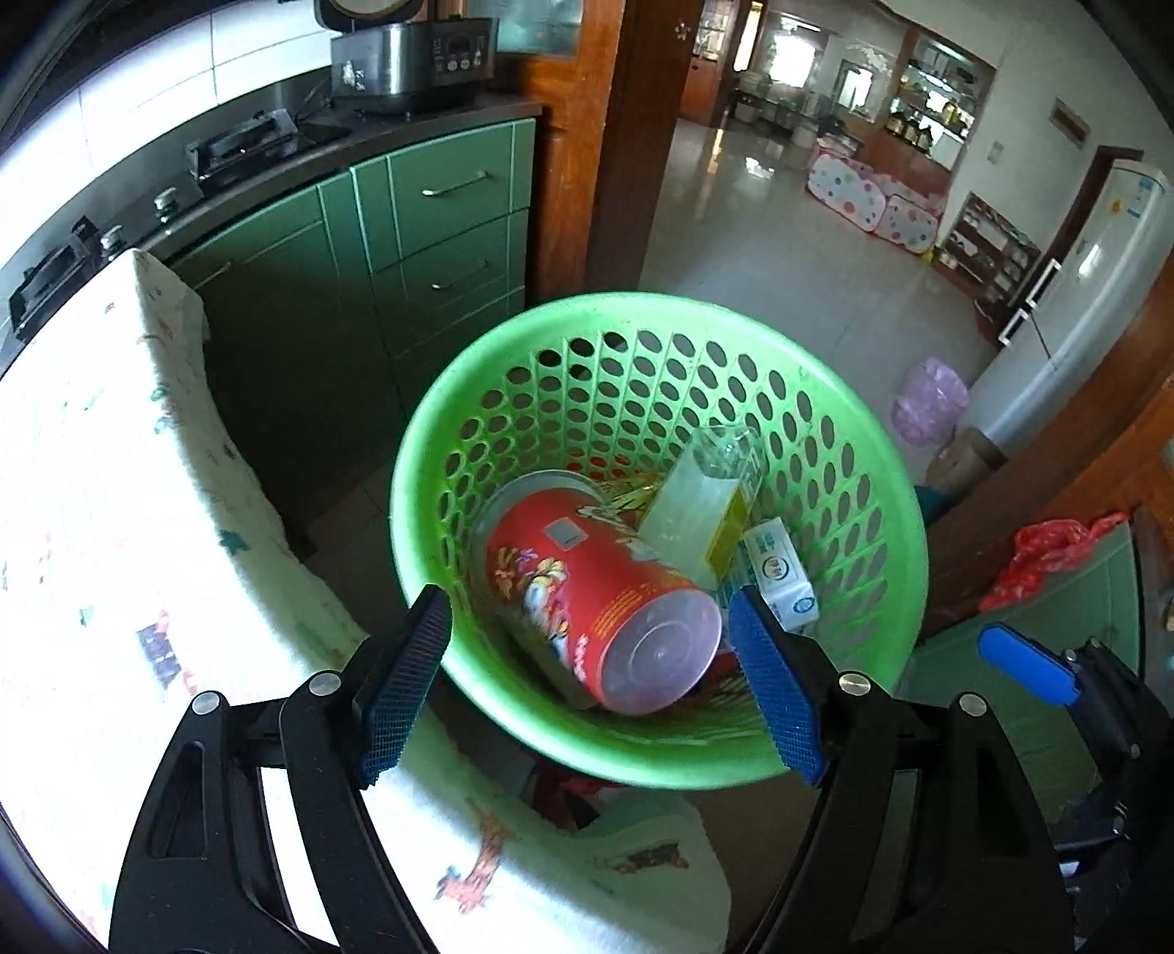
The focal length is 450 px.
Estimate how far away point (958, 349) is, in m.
1.869
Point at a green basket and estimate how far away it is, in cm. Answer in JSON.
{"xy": [441, 456], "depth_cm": 20.0}
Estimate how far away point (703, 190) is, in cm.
233.6
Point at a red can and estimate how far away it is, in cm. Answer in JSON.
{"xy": [602, 588], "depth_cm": 15.7}
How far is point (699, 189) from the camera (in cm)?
233.0
